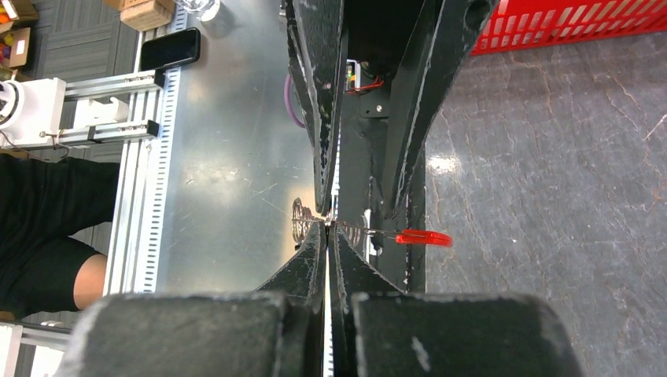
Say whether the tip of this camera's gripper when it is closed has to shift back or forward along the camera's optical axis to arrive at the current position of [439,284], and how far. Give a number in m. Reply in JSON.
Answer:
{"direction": "forward", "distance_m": 0.355}

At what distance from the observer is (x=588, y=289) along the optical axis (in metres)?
0.45

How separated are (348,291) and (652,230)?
1.828ft

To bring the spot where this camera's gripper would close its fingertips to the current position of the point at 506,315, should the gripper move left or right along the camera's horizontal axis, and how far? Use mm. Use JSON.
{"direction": "right", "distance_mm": 19}

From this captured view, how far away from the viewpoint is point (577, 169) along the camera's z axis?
18.83 inches

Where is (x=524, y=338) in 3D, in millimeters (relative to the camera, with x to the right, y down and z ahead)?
(18, 14, 31)

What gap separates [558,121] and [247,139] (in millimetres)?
512

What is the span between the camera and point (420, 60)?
11.4 cm

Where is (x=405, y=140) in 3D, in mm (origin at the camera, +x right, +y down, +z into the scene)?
(27, -18, 123)

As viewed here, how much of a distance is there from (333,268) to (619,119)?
0.57 m

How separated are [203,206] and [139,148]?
210 mm

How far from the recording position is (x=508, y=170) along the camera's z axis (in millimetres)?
503

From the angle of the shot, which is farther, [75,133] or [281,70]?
[75,133]

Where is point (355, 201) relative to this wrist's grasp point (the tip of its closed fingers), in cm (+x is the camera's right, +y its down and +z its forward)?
(4.0, 0.2, 40.7)

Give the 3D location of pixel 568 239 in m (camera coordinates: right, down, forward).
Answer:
(0.329, 0.070, 0.468)

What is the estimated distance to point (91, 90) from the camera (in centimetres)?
74.5

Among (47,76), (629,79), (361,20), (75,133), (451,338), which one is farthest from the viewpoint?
(47,76)

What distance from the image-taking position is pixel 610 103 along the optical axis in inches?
18.90

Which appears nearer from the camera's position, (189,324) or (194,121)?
(189,324)

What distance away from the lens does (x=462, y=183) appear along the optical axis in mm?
519

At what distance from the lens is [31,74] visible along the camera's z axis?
2.06 meters

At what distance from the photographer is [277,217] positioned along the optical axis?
0.59 m

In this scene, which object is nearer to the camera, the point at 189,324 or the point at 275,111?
the point at 189,324

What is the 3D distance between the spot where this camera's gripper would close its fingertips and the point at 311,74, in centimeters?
6.7

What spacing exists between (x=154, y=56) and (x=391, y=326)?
0.84m

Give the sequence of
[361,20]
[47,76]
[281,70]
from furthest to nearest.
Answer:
[47,76] > [281,70] > [361,20]

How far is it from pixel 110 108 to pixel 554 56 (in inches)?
33.40
